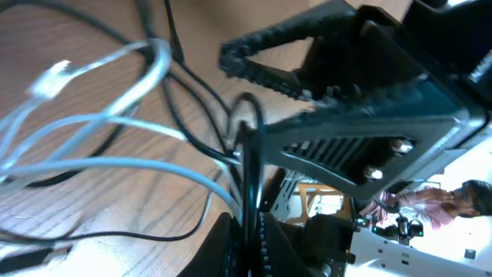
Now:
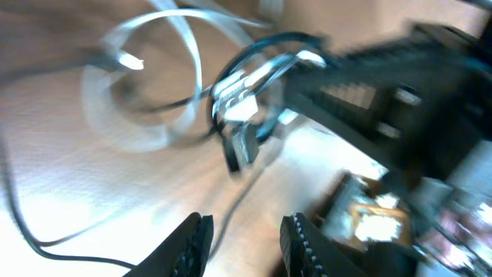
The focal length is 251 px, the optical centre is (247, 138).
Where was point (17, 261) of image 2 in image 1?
out of view
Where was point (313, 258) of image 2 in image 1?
on the gripper
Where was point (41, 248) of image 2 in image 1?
out of view
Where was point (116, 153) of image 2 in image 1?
[28, 159]
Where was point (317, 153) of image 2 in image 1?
hidden
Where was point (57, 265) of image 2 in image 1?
out of view
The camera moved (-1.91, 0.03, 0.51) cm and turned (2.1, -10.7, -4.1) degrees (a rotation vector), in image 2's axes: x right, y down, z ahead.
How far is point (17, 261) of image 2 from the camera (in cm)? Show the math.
In image 1: out of view, so can't triangulate
Estimated depth ≈ 16.5 cm
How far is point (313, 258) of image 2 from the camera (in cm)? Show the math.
In image 1: it moves with the camera, so can't triangulate
Estimated depth ≈ 6.5 cm
